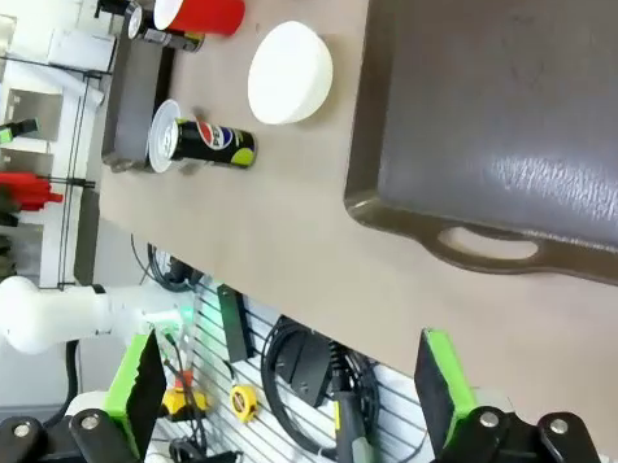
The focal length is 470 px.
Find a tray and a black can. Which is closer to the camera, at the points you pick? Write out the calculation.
Tray: pixel (519, 116), depth ~ 32.2 cm
Black can: pixel (188, 140), depth ~ 53.0 cm
Compare the depths: 32.2 < 53.0
Answer: tray
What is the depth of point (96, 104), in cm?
390.5
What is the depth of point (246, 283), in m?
0.592
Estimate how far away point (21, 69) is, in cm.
350.4
